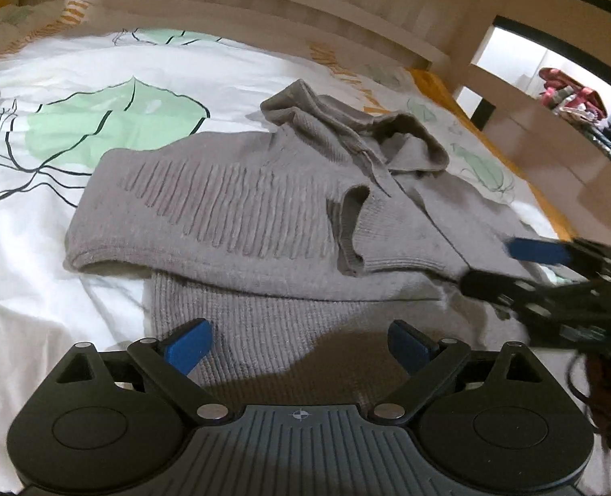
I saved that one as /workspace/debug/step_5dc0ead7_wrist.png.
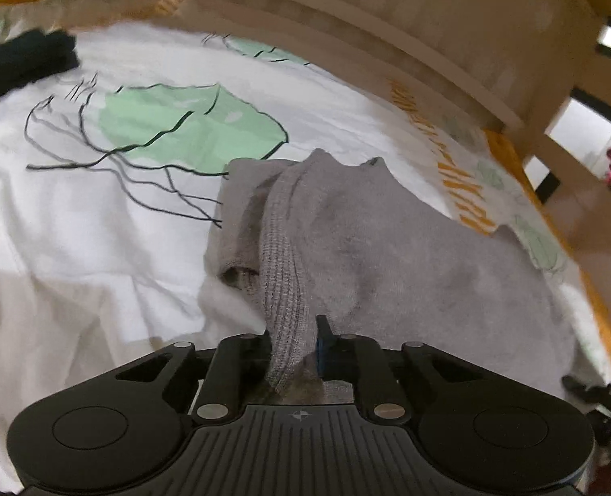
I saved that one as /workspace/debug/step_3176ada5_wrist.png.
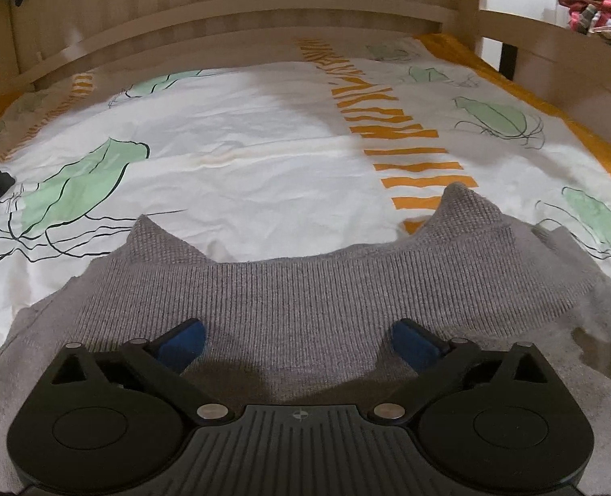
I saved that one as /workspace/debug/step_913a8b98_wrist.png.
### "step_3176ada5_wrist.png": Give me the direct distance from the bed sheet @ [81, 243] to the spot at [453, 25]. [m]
About 1.215 m.

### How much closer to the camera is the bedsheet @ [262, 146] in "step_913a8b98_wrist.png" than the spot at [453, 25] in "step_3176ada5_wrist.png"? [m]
0.446 m.

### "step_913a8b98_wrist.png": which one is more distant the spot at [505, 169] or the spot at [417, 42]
The spot at [417, 42].

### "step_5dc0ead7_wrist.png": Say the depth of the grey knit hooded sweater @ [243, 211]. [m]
About 0.177 m.

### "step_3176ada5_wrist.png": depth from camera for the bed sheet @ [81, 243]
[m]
About 0.132 m.

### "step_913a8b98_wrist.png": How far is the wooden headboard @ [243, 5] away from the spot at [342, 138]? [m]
About 0.842 m.

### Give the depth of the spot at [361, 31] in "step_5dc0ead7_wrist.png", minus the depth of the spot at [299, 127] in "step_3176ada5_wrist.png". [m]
0.522 m.

